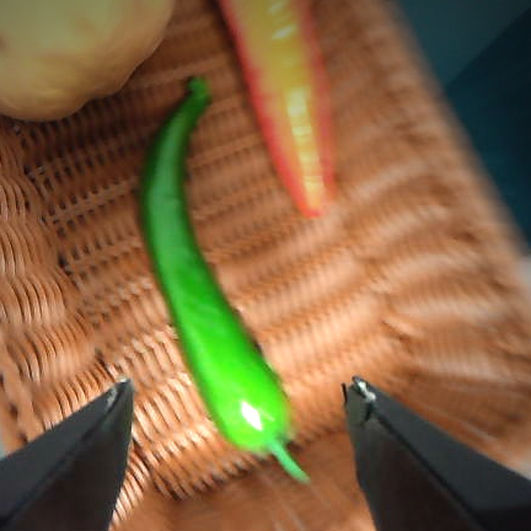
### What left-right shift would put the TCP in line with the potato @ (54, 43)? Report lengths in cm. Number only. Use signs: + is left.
7.0

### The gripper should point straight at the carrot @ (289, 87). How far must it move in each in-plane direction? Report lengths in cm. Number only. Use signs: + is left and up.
(-1.9, 6.6)

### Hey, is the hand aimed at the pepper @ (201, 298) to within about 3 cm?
yes

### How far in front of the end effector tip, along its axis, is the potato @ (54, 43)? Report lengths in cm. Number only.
12.0

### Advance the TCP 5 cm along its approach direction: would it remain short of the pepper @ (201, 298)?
yes

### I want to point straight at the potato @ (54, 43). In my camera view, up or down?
up

